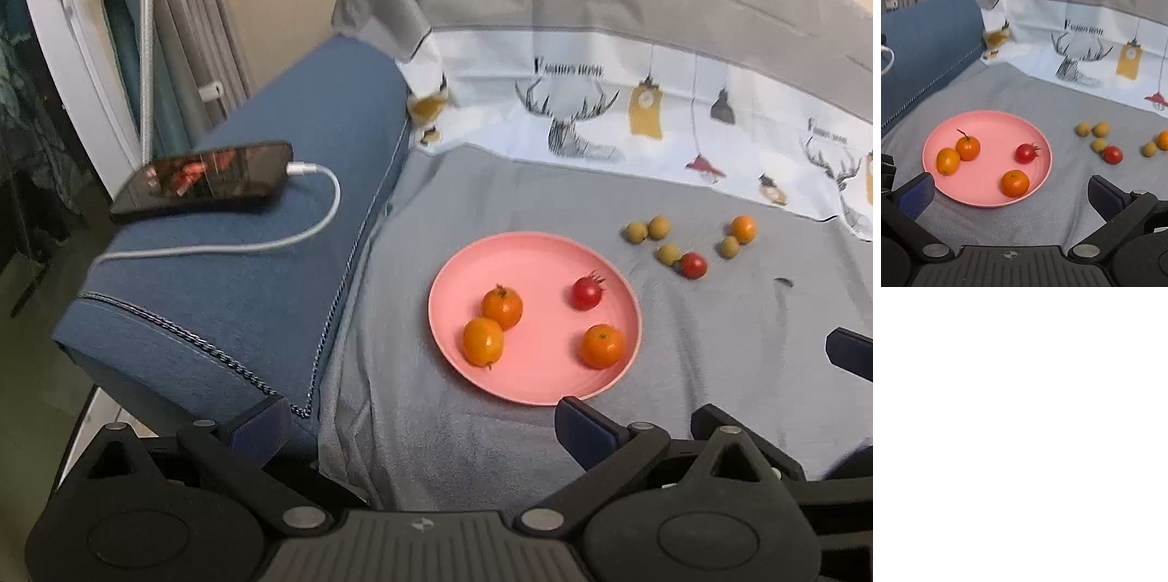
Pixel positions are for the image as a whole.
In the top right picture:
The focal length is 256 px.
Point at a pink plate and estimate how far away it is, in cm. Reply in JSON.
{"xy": [994, 123], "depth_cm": 45.8}
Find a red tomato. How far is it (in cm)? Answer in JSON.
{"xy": [1112, 155], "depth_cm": 40.6}
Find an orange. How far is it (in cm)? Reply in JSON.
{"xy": [1165, 139], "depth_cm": 42.9}
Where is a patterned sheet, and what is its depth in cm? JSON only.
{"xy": [1133, 52], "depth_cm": 63.8}
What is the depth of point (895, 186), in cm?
34.3
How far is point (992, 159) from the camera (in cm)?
40.1
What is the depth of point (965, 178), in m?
0.366
